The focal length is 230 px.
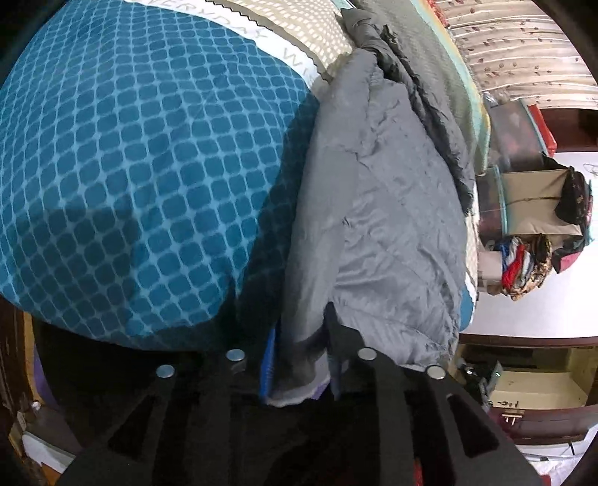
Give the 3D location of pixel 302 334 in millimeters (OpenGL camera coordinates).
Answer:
(1, -37, -101)

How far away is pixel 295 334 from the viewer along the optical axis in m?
0.100

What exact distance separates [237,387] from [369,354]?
0.046 metres

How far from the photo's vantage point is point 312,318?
0.337ft

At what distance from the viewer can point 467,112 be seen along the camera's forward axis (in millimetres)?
526

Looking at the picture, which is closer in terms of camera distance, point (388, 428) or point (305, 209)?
point (388, 428)

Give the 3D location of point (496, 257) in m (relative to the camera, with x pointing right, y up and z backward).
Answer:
(0.933, -0.018, -0.793)

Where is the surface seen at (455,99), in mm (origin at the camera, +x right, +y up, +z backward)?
(512, 506, -498)

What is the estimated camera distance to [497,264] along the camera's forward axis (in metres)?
0.787

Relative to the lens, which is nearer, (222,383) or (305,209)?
(222,383)

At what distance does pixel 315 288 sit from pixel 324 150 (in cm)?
7.3

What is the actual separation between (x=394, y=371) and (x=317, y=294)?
0.168ft

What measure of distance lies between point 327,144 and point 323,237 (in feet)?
0.175

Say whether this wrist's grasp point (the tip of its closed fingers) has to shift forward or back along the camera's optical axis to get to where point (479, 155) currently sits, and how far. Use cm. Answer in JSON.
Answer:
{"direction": "forward", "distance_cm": 51.9}

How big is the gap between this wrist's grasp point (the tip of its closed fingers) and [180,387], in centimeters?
8.3

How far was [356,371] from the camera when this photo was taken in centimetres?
6.9

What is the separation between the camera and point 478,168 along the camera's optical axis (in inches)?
27.00

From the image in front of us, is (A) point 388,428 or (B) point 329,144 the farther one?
(B) point 329,144

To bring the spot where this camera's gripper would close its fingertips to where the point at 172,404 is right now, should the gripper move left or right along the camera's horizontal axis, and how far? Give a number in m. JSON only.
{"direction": "left", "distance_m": 0.037}

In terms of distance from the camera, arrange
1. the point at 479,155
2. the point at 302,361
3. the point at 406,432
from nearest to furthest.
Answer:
the point at 406,432, the point at 302,361, the point at 479,155

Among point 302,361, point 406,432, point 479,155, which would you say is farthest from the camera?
point 479,155

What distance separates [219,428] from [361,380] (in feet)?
0.149

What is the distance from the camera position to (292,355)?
0.328 feet

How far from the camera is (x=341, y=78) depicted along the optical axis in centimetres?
12.3

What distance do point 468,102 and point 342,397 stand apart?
909mm

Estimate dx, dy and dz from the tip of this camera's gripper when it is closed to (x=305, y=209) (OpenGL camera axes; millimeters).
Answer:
(3, 56, 22)

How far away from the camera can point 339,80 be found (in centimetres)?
12.3
